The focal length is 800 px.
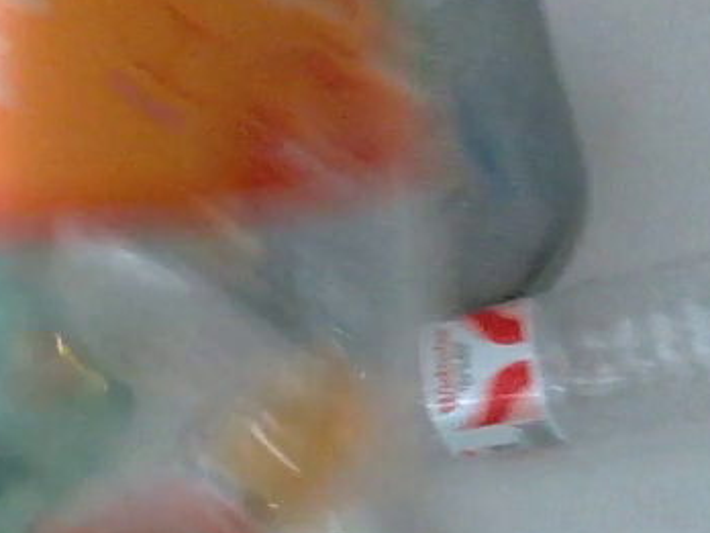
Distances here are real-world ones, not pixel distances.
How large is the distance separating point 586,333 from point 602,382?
0.84 inches

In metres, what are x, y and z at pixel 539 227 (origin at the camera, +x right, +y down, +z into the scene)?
(0.085, -0.017, 0.386)

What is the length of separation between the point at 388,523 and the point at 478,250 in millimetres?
140

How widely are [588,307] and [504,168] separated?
2.82 inches

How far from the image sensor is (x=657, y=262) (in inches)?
15.97

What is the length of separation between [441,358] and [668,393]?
3.61 inches

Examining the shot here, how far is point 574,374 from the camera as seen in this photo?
340 millimetres

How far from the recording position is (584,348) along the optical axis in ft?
1.12

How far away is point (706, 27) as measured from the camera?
18.91 inches

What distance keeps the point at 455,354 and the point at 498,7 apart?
14.7cm

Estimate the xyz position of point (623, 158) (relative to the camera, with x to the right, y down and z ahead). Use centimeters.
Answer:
(14.3, -5.7, 45.3)

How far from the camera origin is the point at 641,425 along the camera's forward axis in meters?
0.36

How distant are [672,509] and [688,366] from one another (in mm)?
64

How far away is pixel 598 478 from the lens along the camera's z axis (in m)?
0.36

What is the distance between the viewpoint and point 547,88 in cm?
39.1

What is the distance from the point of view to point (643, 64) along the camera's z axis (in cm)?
48.6

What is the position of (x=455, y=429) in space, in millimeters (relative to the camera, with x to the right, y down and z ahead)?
(43, 70, 344)

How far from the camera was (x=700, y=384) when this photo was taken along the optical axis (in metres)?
0.32
